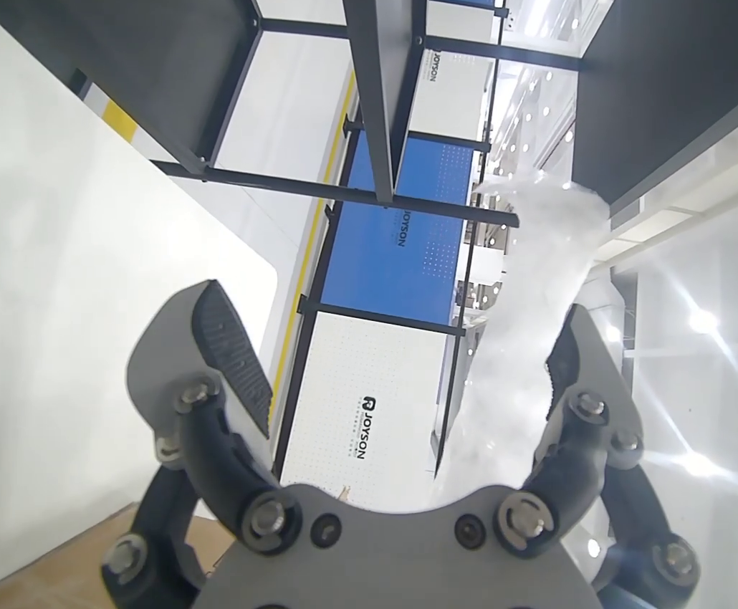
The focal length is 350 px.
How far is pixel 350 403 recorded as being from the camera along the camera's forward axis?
2388 millimetres

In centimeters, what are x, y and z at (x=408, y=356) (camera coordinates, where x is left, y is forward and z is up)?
(-28.1, 239.7, -36.2)

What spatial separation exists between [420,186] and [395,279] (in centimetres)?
72.6

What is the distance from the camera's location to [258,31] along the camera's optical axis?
2.137 feet

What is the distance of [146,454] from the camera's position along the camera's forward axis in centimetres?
32.2

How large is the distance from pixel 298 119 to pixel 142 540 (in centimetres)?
205.0

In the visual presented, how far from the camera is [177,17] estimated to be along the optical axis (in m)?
0.489

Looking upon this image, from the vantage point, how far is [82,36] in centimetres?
37.3

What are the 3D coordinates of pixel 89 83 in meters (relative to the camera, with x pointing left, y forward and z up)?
(0.593, 0.712, 0.465)

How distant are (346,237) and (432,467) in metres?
1.724

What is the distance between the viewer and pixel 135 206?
0.261 meters

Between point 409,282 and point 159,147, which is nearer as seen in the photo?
point 159,147

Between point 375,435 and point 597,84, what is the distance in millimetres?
2242

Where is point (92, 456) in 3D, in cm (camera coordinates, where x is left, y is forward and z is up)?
(20.5, 26.4, -11.2)

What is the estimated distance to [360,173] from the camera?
2.666 metres

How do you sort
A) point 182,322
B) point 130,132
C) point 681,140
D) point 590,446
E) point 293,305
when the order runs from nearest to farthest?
point 590,446, point 182,322, point 681,140, point 130,132, point 293,305

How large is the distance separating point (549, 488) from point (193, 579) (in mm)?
75

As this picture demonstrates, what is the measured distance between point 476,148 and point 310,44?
1.342 m

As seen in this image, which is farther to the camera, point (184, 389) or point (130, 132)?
point (130, 132)

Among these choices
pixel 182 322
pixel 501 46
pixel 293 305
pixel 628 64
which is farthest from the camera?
pixel 293 305

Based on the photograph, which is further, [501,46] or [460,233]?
[460,233]

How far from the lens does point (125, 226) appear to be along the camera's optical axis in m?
0.255

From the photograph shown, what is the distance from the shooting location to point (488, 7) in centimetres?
245.7
